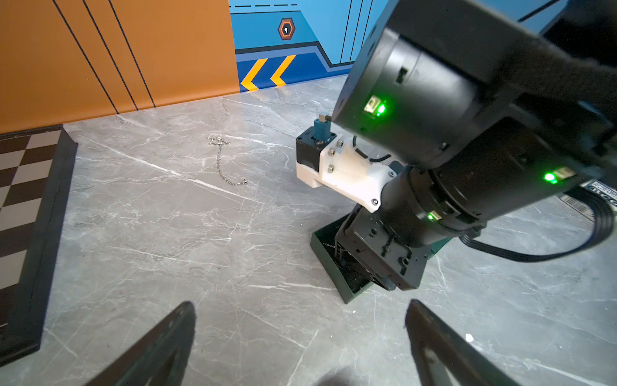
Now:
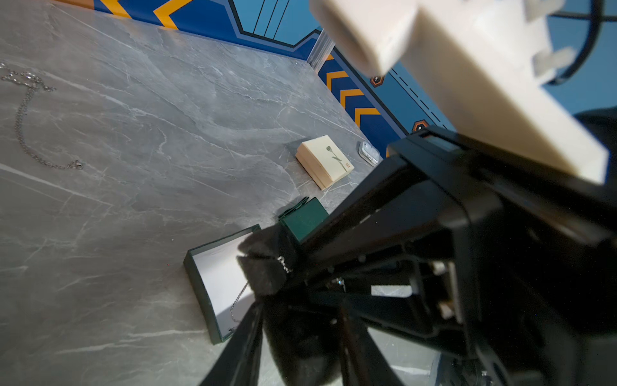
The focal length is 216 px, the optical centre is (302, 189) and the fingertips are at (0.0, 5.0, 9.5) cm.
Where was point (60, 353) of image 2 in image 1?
[250, 286]
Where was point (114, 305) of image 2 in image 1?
[273, 263]
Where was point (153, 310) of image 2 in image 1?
[295, 269]
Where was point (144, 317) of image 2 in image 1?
[290, 273]
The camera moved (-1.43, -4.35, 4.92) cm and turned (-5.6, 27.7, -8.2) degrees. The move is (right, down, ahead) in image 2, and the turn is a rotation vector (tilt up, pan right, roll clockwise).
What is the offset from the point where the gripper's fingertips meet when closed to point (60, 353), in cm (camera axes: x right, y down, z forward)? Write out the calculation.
Match in image 1: (250, 286)
Lens distortion: small
Corrected for the turn = (250, 286) rotated by (5.6, -27.7, 8.2) degrees = (101, 267)
Shift in y = 267 − 353 = -86 px
Pixels from centre = 267 − 189 = 78 px
Depth = (focal length × move down − pixels from centre × move ahead) ÷ shift = (216 × (-4.35) − 78 × 4.92) ÷ (-86) = (-939.6 − 383.76) ÷ (-86) = -1323.36 ÷ (-86) = 15.4 cm
Right of the camera ≈ -17.2 cm
Down from the camera ≈ 11.0 cm
Offset = (right, down, depth) − fingertips = (-17.2, 11.0, 15.4) − (0.0, 5.0, 9.5) = (-17.2, 6.0, 5.9) cm
Is that point where the fingertips would close? no
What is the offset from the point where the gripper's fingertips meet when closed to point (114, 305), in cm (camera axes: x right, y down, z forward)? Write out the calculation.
Match in image 1: (273, 263)
Lens distortion: small
Corrected for the turn = (273, 263) rotated by (5.6, -27.7, 8.2) degrees = (140, 239)
Shift in y = 239 − 305 = -66 px
Pixels from centre = 239 − 189 = 50 px
Depth = (focal length × move down − pixels from centre × move ahead) ÷ shift = (216 × (-4.35) − 50 × 4.92) ÷ (-66) = (-939.6 − 246) ÷ (-66) = -1185.6 ÷ (-66) = 18.0 cm
Right of the camera ≈ -15.6 cm
Down from the camera ≈ 9.1 cm
Offset = (right, down, depth) − fingertips = (-15.6, 9.1, 18.0) − (0.0, 5.0, 9.5) = (-15.6, 4.1, 8.5) cm
Is that point where the fingertips would close? no
